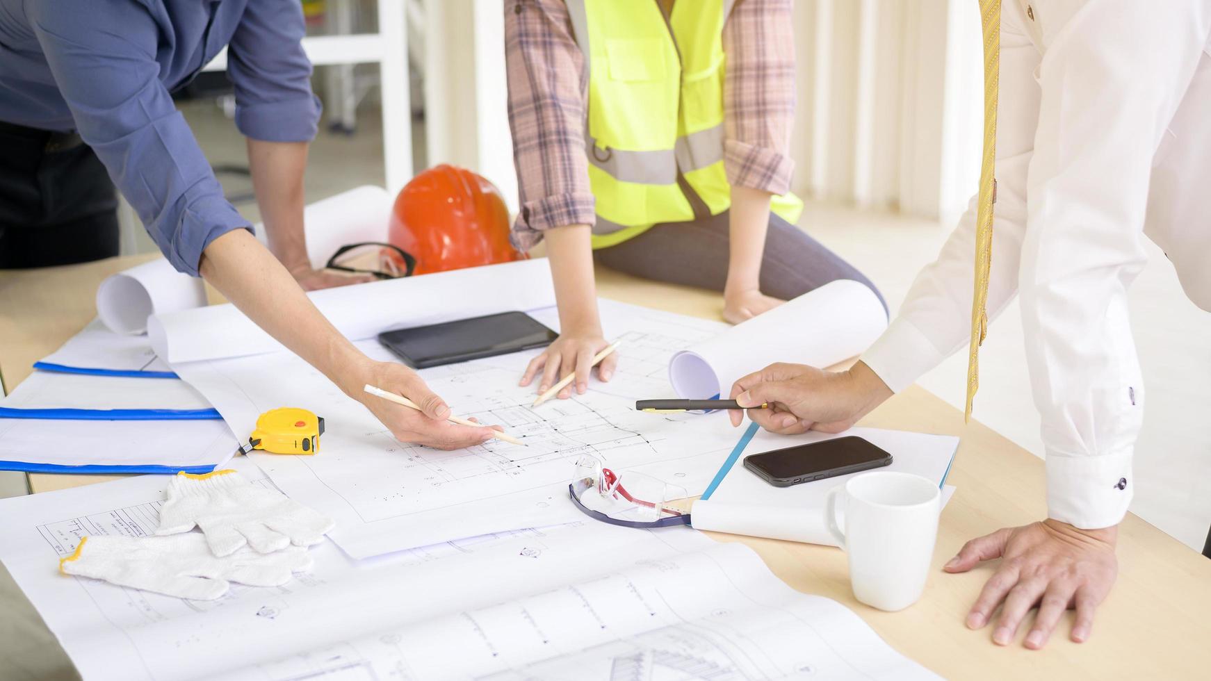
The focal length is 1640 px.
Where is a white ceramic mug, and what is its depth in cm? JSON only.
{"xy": [887, 535], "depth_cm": 129.5}
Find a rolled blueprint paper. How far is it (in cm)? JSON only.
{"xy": [362, 310], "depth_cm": 192.1}
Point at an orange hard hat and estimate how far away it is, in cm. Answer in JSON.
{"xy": [452, 222], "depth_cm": 217.8}
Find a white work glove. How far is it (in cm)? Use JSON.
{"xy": [181, 564], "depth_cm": 138.4}
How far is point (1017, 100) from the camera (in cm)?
149.5
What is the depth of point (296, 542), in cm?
140.6
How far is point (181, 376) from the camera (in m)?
1.793
